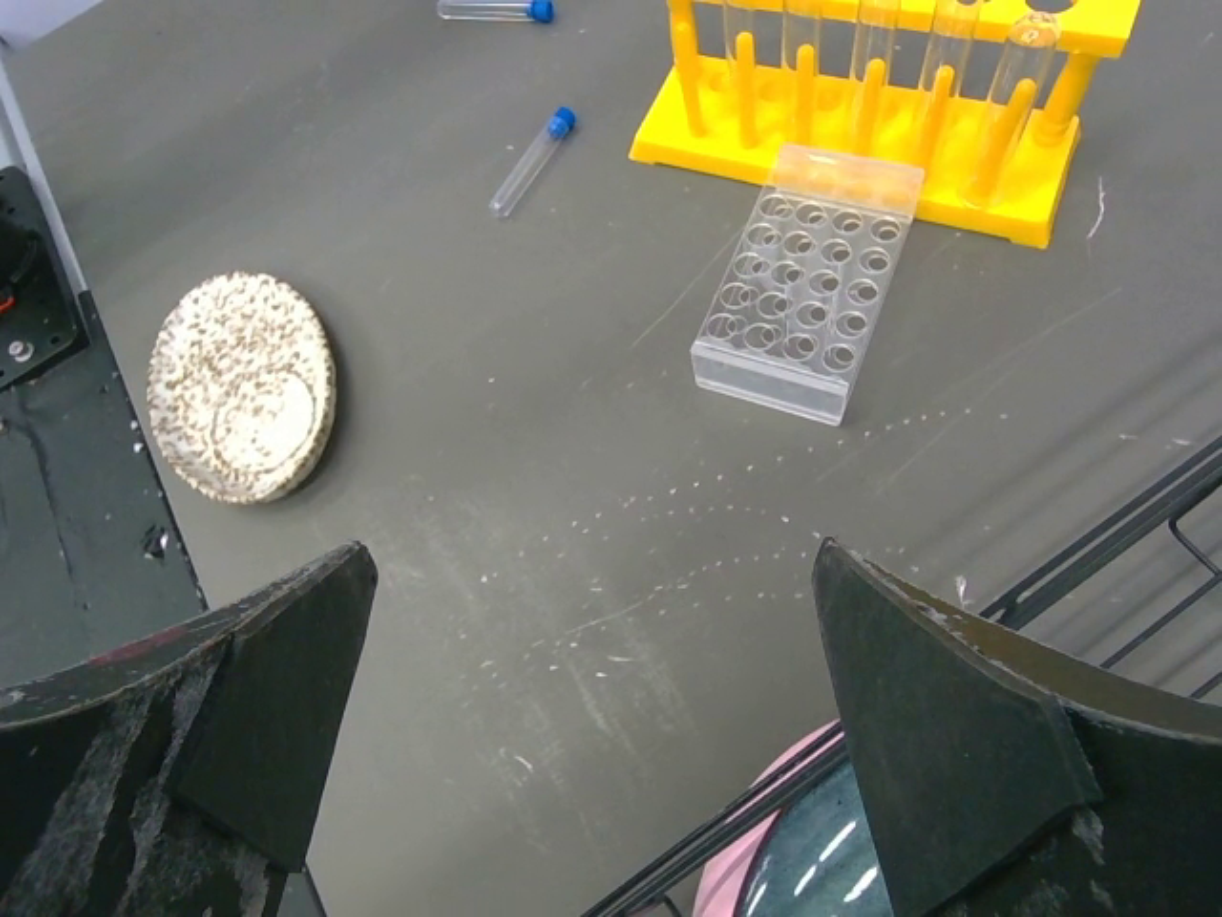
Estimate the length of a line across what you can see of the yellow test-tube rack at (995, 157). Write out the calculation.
Physical size ~ 21.4 cm
Edges: (670, 33), (1077, 121)
Size in the image = sqrt((1077 - 670)**2 + (121 - 33)**2) = 416 px
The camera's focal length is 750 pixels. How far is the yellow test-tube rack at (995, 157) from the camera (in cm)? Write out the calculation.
Distance = focal length * physical size / size in the image = 750 * 21.4 / 416 = 38.6 cm
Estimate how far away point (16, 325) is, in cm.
48.7
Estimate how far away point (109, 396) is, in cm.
46.2
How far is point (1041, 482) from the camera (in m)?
0.338
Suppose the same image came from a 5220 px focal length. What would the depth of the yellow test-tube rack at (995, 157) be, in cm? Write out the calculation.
Distance = focal length * physical size / size in the image = 5220 * 21.4 / 416 = 268.5 cm
